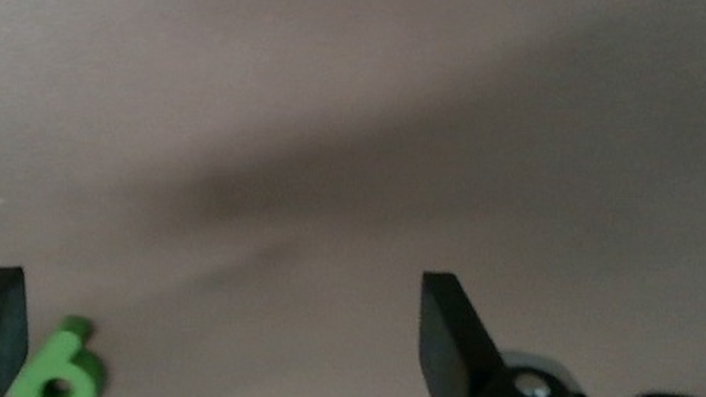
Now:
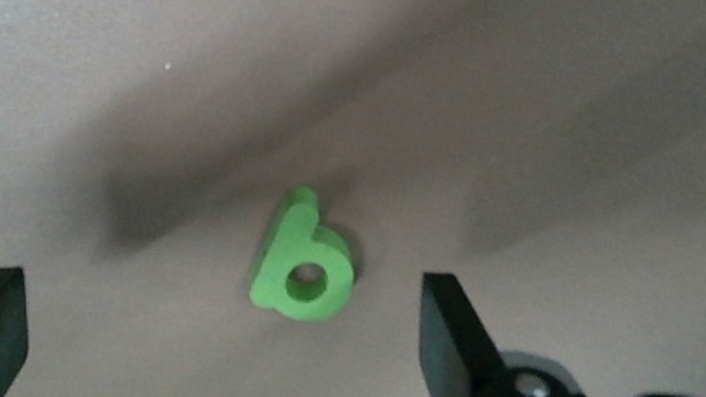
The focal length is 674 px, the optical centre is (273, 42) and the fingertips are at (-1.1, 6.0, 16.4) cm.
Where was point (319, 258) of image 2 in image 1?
[71, 376]
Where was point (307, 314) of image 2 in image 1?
out of view
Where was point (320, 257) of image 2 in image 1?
[71, 376]
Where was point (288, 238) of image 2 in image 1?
[50, 355]
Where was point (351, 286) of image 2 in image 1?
out of view
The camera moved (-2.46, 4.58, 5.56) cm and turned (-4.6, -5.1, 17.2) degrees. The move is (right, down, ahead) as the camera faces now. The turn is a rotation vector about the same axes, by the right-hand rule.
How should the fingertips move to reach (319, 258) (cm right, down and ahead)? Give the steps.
In image 1: (71, 376)
Lens distortion: small
Without the rotation = (71, 376) rotated by (4.6, 5.1, -17.2) degrees = (234, 340)
Disparity in x = 234 - 319 = -85 px
Pixels from centre = 234 - 273 = -39 px
Depth = (focal length * move right - pixels from centre * move ahead) / disparity = (674 * (-2.46) - (-39) * 5.56) / (-85) = (-1658.04 - (-216.84)) / (-85) = -1441.2 / (-85) = 17.0 cm
Right of the camera = (x - centre x) * depth / focal length = (319 - 273) * 17.0 / 674 = 1.2 cm
Down from the camera = (y - centre y) * depth / focal length = (258 - 42) * 17.0 / 674 = 5.4 cm
From the fingertips = (right, down, depth) - fingertips = (1.2, 5.4, 17.0) - (-1.1, 6.0, 16.4) = (2.3, -0.6, 0.6) cm
Between the fingers? maybe
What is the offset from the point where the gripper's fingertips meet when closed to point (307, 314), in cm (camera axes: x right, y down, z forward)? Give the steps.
In image 1: out of view, so can't triangulate
Depth: about 16.9 cm
Right of the camera = (x - centre x) * depth / focal length = (307 - 273) * 16.9 / 674 = 0.9 cm
Down from the camera = (y - centre y) * depth / focal length = (314 - 42) * 16.9 / 674 = 6.8 cm
From the fingertips = (right, down, depth) - fingertips = (0.9, 6.8, 16.9) - (-1.1, 6.0, 16.4) = (2.0, 0.8, 0.5) cm
Between the fingers? yes
